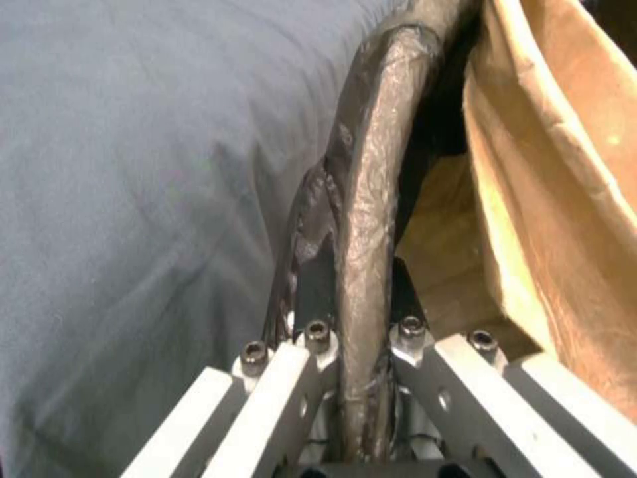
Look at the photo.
Has pixel (241, 380) got more than 0.04 m of space between it and the camera?
A: Yes
B: No
Answer: A
how far is pixel (361, 266) from pixel (414, 433) in real life
A: 0.019 m
B: 0.040 m
Answer: B
Give me the depth of pixel (359, 247).
A: 0.071 m
B: 0.102 m
Answer: B
I want to know how far pixel (359, 210) is from the camera.
A: 0.103 m
B: 0.240 m
C: 0.365 m
D: 0.157 m
Answer: A
Pixel (361, 266) — depth?
A: 0.187 m
B: 0.101 m
Answer: B
Give me the range from the camera to pixel (294, 387).
A: 0.167 m
B: 0.082 m
C: 0.041 m
Answer: B
